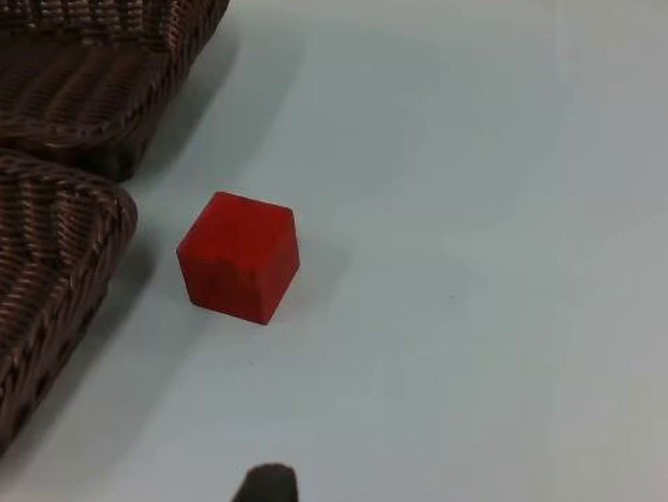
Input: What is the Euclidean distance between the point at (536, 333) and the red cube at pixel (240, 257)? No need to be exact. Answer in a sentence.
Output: Between the point at (536, 333) and the red cube at pixel (240, 257), the distance is 168 millimeters.
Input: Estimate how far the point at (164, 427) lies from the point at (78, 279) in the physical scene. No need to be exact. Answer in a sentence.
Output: The real-world distance between the point at (78, 279) and the point at (164, 427) is approximately 88 millimeters.
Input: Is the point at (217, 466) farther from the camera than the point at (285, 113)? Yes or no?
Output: no
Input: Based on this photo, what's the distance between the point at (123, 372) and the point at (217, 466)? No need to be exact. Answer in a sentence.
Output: The point at (217, 466) lies at a distance from the point at (123, 372) of about 82 millimeters.
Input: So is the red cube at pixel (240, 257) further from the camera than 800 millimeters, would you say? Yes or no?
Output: no
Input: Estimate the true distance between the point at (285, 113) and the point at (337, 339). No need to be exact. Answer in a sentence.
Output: Taking depth into account, the point at (285, 113) and the point at (337, 339) are 202 millimeters apart.
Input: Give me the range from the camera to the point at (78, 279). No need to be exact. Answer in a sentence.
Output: Seen from the camera, the point at (78, 279) lies at a depth of 431 millimeters.
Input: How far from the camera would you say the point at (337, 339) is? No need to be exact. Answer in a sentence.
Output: Looking through the camera, the point at (337, 339) is about 478 millimeters away.
